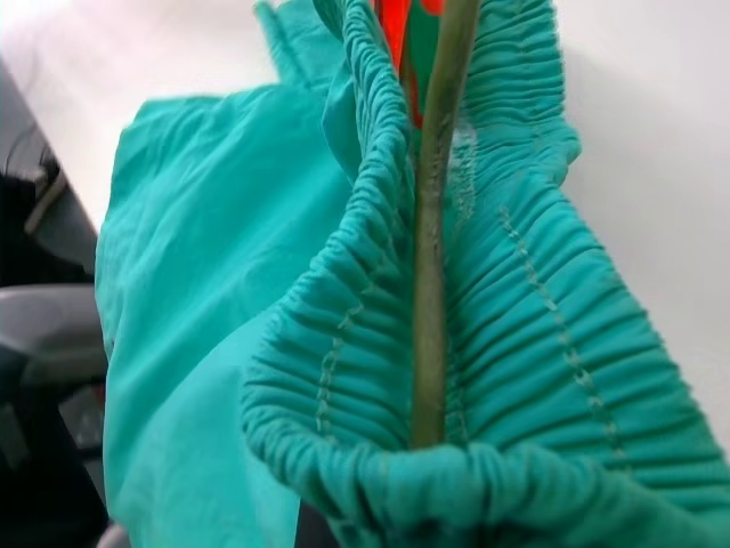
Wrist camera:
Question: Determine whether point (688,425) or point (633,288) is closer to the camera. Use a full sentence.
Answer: Measured from the camera, the closer of point (688,425) and point (633,288) is point (688,425).

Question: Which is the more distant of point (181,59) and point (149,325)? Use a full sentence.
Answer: Of point (181,59) and point (149,325), the one farther from the camera is point (181,59).

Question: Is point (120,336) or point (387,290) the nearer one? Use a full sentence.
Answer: Depth-wise, of point (120,336) and point (387,290), the nearer is point (387,290).

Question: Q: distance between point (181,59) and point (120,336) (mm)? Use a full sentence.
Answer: The distance of point (181,59) from point (120,336) is about 212 millimetres.

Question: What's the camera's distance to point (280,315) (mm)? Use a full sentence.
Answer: Seen from the camera, point (280,315) lies at a depth of 76 millimetres.

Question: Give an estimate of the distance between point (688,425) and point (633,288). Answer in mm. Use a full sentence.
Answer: The real-world distance between point (688,425) and point (633,288) is approximately 134 millimetres.

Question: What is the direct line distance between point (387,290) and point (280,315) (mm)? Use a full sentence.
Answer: A string stretched from point (387,290) to point (280,315) would measure 20 millimetres.

